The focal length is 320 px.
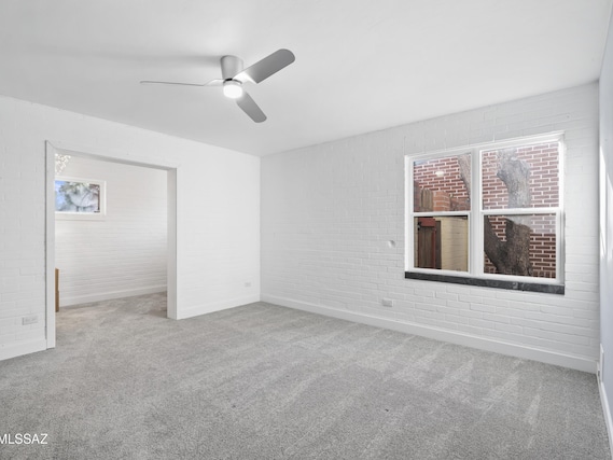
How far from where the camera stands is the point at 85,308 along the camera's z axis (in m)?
5.16

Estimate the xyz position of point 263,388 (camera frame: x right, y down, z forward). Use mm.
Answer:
(-356, 1297, 2636)

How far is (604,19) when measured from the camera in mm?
2103

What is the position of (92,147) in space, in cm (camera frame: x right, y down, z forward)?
(-256, -99, 379)

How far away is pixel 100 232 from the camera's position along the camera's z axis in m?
5.86

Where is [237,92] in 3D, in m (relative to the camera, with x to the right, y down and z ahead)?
(-0.54, -1.08, 2.52)

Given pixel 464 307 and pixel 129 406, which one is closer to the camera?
pixel 129 406

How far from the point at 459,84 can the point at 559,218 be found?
5.40ft

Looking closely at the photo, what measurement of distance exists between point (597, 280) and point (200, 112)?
4.29 metres

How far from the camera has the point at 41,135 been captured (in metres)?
3.42

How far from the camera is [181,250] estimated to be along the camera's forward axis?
4.71 m

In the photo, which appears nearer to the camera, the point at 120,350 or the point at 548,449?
the point at 548,449

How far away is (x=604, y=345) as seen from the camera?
2.44 meters

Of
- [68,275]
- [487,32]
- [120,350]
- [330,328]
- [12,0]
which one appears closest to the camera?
[12,0]

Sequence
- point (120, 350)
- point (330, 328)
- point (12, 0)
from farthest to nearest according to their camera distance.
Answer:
point (330, 328) > point (120, 350) > point (12, 0)

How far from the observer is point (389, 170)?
170 inches

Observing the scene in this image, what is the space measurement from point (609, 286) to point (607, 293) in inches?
6.8

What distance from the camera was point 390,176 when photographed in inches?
170

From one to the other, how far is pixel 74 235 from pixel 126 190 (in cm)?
121

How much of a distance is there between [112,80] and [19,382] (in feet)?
8.94

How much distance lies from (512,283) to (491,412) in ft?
5.02

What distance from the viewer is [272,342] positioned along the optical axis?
147 inches

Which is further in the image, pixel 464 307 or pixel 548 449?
pixel 464 307
